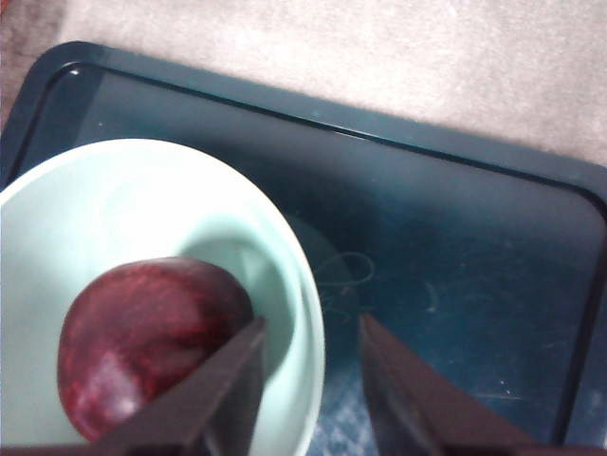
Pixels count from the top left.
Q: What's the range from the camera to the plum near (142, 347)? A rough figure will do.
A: 11 centimetres
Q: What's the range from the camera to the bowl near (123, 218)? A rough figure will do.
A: 16 centimetres
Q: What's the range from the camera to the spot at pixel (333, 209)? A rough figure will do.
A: 17 centimetres
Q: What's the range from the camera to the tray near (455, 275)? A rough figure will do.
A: 16 centimetres
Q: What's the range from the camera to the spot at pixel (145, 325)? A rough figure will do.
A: 11 centimetres
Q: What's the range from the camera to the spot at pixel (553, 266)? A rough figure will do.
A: 15 centimetres
